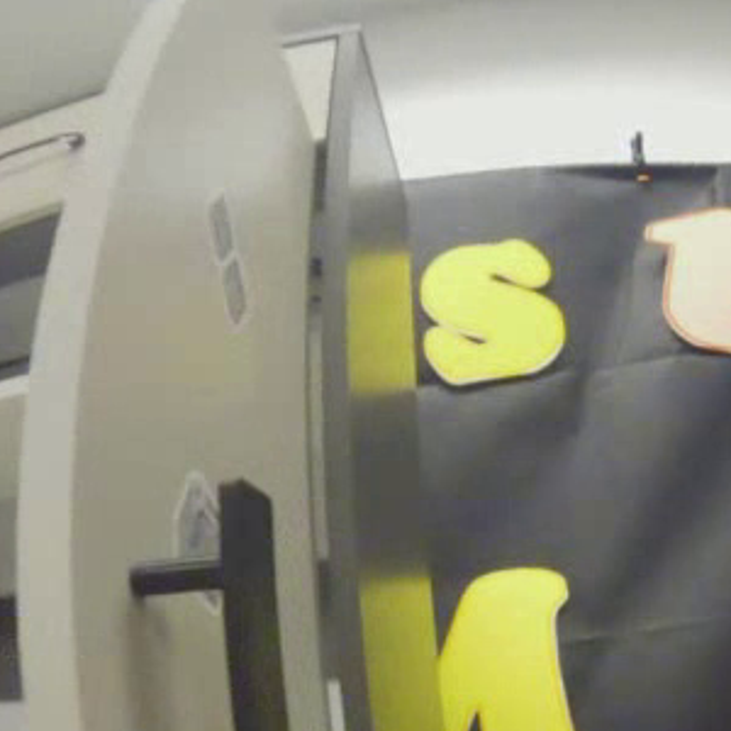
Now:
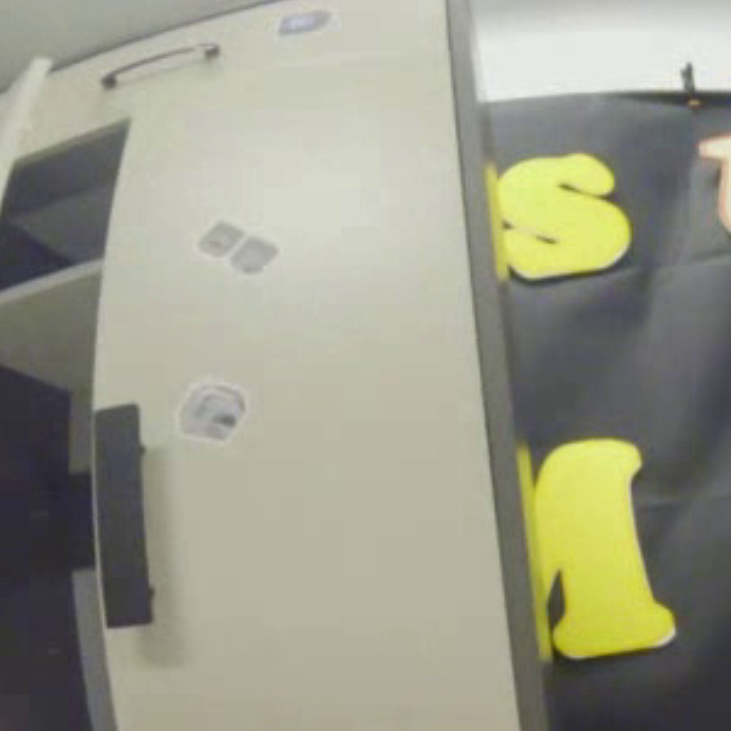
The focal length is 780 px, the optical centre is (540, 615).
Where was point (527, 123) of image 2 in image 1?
[462, 203]
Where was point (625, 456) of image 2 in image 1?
[550, 587]
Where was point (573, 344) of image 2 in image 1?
[498, 459]
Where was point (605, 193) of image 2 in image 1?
[540, 285]
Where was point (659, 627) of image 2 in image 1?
out of view
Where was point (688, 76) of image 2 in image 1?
[637, 147]
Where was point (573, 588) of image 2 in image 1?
out of view
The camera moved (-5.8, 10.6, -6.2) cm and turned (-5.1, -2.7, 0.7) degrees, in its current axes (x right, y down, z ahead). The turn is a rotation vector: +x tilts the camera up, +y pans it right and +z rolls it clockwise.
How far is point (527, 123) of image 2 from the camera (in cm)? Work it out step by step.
Match in image 1: (462, 203)
Lens distortion: too large to triangulate
Depth by eye ≈ 100.2 cm
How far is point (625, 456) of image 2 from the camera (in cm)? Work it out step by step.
Match in image 1: (550, 587)
Lens distortion: too large to triangulate
Depth by eye ≈ 98.3 cm
